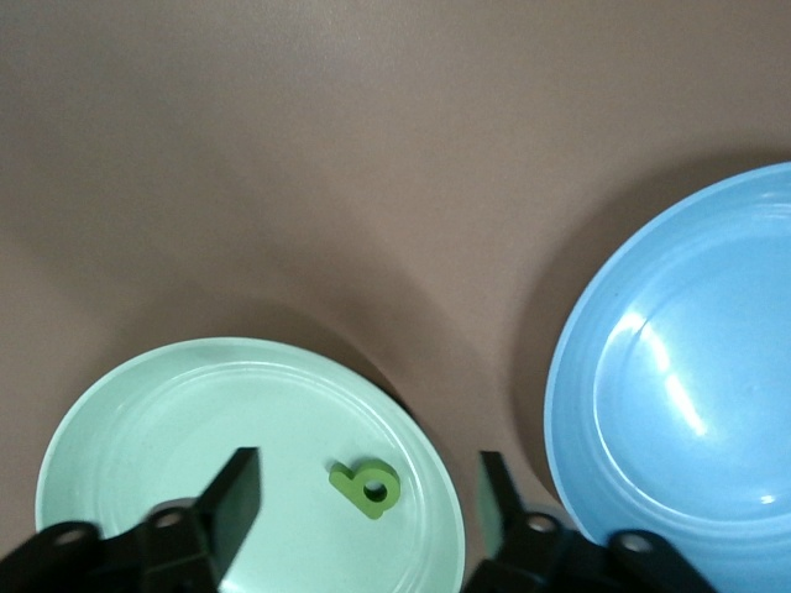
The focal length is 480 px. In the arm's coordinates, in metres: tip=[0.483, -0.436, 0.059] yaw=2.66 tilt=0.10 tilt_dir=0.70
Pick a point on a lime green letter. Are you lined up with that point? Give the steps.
Lime green letter: pixel (368, 486)
Going straight down, the gripper lands at: (380, 419)
Gap right in the picture ≈ -0.007 m
Gap up in the picture ≈ -0.036 m
Picture right, in the arm's axes = (cos(yaw), sin(yaw)) = (cos(2.66), sin(2.66)) = (-0.886, 0.463)
Picture up, in the arm's axes = (-sin(yaw), cos(yaw)) = (-0.463, -0.886)
Move = gap right · picture right + gap up · picture up = -0.007 · (-0.886, 0.463) + (-0.036) · (-0.463, -0.886) = (0.023, 0.029) m
New position = tip + move = (0.483, -0.436) + (0.023, 0.029) = (0.506, -0.407) m
Distance to move = √(0.023² + 0.029²) = 0.037 m
Lined up (within 0.02 m)? 0.037 ≥ 0.02, so no
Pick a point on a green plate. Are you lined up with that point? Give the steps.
Green plate: pixel (148, 407)
Going straight down, the gripper lands at: (380, 419)
Gap right in the picture ≈ -0.108 m
Gap up in the picture ≈ 0.004 m
Picture right, in the arm's axes = (cos(yaw), sin(yaw)) = (cos(2.66), sin(2.66)) = (-0.886, 0.463)
Picture up, in the arm's axes = (-sin(yaw), cos(yaw)) = (-0.463, -0.886)
Move = gap right · picture right + gap up · picture up = -0.108 · (-0.886, 0.463) + 0.004 · (-0.463, -0.886) = (0.094, -0.054) m
New position = tip + move = (0.483, -0.436) + (0.094, -0.054) = (0.577, -0.490) m
Distance to move = √(0.094² + (-0.054)²) = 0.108 m
Lined up (within 0.02 m)? 0.108 ≥ 0.02, so no
